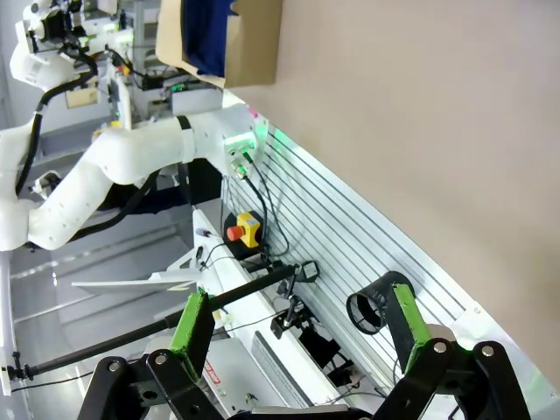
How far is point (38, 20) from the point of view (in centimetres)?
41.0

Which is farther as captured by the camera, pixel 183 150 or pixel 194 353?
pixel 183 150

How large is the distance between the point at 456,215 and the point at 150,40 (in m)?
2.17

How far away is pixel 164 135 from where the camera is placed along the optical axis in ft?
2.23

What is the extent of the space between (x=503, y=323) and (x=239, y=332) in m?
0.97

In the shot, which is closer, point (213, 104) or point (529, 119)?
point (529, 119)

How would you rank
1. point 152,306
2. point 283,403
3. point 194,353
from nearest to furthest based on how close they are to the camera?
point 194,353, point 283,403, point 152,306

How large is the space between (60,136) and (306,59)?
194.30 inches

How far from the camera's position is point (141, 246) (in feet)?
12.67

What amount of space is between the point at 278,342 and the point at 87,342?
2753 millimetres

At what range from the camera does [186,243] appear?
4.18m

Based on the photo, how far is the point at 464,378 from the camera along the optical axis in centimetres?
8.3

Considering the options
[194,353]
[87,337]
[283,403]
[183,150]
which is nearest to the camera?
[194,353]

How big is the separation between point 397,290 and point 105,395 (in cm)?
11.5

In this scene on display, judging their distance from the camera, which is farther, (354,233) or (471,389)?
(354,233)

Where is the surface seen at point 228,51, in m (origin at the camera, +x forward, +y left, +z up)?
(0.387, 0.069, 0.223)

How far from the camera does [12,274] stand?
9.005ft

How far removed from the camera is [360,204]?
0.58 m

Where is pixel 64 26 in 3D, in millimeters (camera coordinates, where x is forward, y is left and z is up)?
(456, 439, 386)

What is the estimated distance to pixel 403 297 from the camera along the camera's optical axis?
0.389 ft

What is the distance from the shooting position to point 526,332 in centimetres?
23.1

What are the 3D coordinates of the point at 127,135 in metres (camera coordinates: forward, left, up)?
(0.623, 0.332, 0.177)

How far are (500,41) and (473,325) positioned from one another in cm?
40.6
